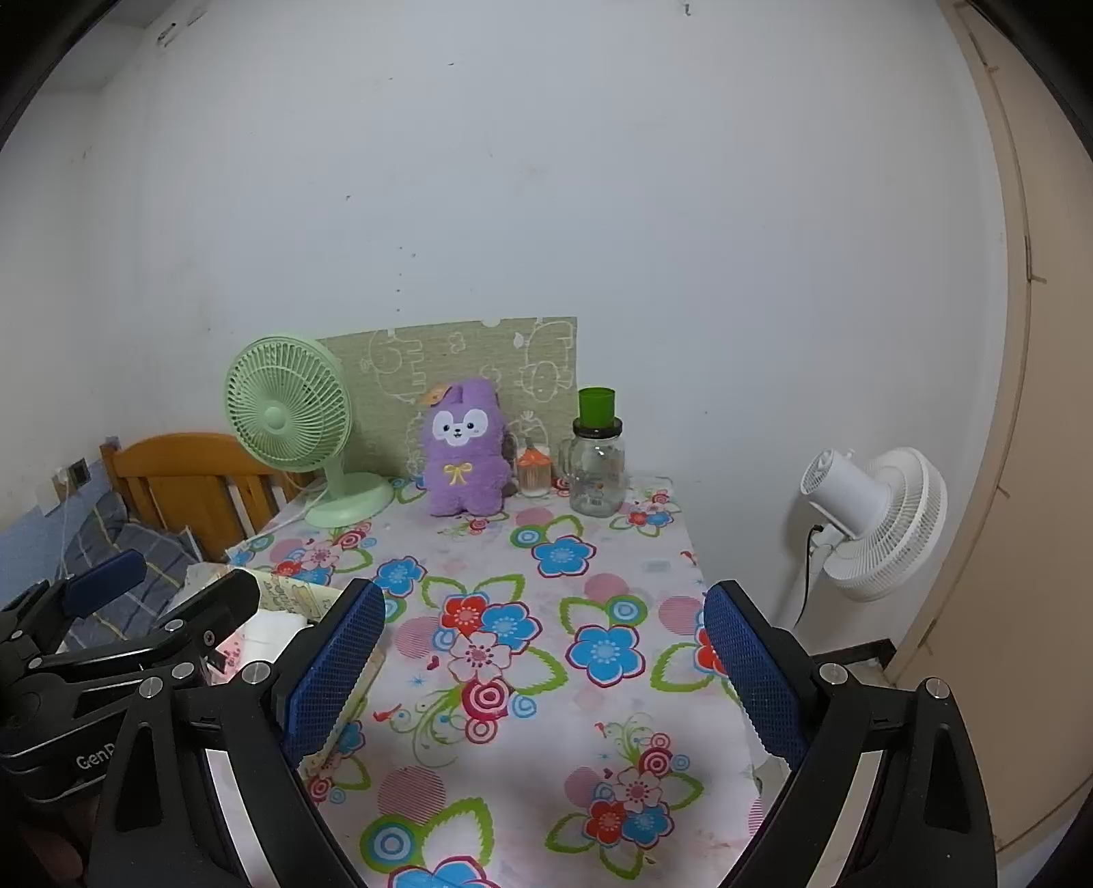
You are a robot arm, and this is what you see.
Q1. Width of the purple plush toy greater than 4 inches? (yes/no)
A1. Yes.

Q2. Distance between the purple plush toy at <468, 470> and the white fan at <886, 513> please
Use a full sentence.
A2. The purple plush toy at <468, 470> and the white fan at <886, 513> sit about 27.3 inches from each other.

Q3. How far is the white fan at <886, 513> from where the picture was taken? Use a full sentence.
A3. The white fan at <886, 513> lies at roughly 20.6 inches from the camera.

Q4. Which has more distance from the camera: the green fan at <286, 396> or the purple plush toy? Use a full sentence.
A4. Comparing the green fan at <286, 396> and the purple plush toy, the more distant object is the purple plush toy.

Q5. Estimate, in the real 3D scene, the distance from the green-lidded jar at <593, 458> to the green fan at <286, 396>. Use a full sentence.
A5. The direct distance between the green-lidded jar at <593, 458> and the green fan at <286, 396> works out to 17.5 inches.

